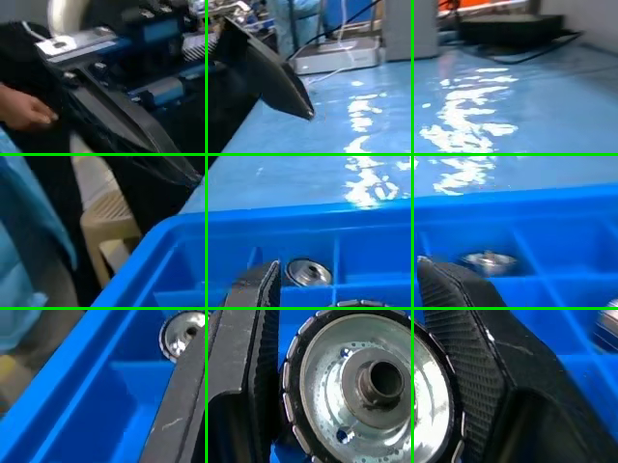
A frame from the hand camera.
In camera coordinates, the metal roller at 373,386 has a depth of 68 millimeters.
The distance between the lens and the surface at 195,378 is 60 millimeters.
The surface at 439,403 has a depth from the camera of 71 millimeters.
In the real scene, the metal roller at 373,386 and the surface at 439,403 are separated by 14 millimeters, point to point.
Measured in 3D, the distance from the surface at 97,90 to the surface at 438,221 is 193 millimeters.
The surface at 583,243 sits 223 millimeters from the camera.
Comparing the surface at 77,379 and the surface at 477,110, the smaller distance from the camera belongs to the surface at 77,379.
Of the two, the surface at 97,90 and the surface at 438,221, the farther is the surface at 438,221.
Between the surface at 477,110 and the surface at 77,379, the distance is 553 millimeters.
